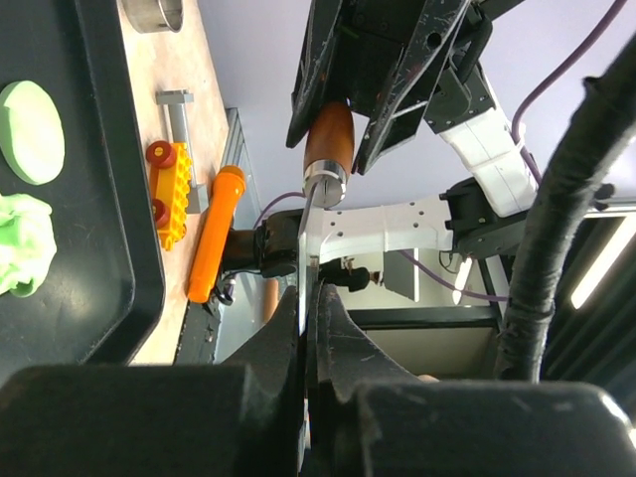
<question>Next, the distance between the round lime-green dumpling wrapper at [30, 131] and the brown wooden handle at [329, 139].
Options: 187 millimeters | 298 millimeters</question>
<answer>187 millimeters</answer>
<question>Estimate the camera's range to the round lime-green dumpling wrapper at [30, 131].
Options: 259 millimeters | 445 millimeters | 150 millimeters | 87 millimeters</question>
<answer>259 millimeters</answer>
<question>Let me check the distance from pixel [406, 245] to pixel [599, 324].
Options: 3761 millimeters | 7443 millimeters | 29154 millimeters | 14731 millimeters</question>
<answer>3761 millimeters</answer>
<question>i need the depth for pixel [204, 324]
Options: 148 millimeters | 75 millimeters | 293 millimeters | 579 millimeters</question>
<answer>579 millimeters</answer>
<question>Between pixel [505, 75] and pixel [57, 33], how far is it?
Options: 764 millimeters | 357 millimeters</question>
<answer>764 millimeters</answer>
